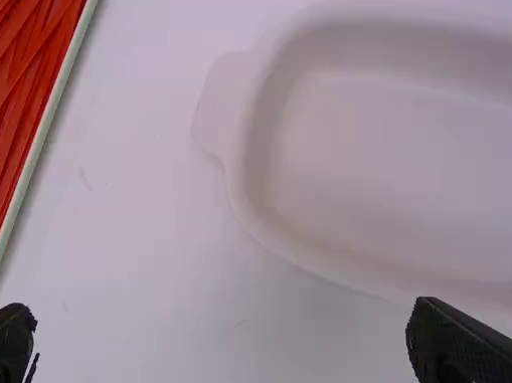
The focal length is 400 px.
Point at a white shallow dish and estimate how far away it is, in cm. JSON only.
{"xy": [373, 139], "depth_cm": 23.2}
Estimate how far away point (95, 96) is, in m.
0.270
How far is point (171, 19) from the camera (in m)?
0.272
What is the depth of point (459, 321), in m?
0.078
